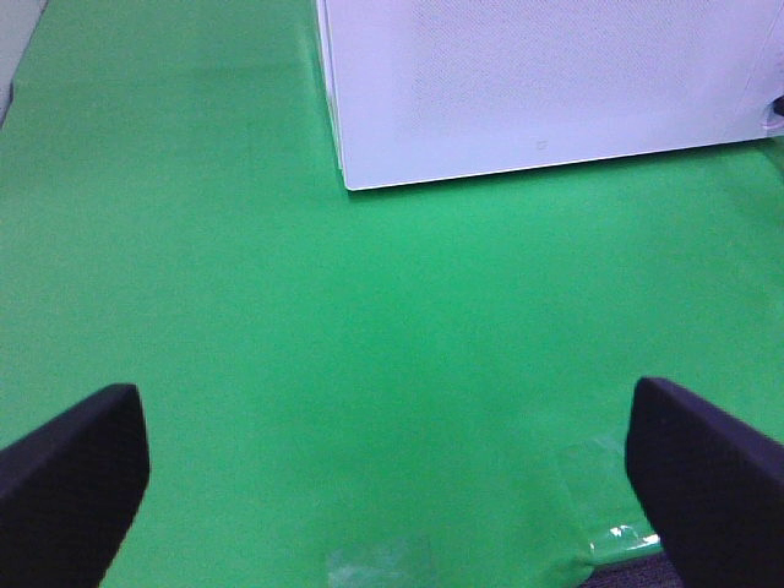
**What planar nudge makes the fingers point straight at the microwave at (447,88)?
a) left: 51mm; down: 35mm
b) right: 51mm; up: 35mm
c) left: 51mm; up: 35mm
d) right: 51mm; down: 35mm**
b

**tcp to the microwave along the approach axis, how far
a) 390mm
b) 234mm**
a

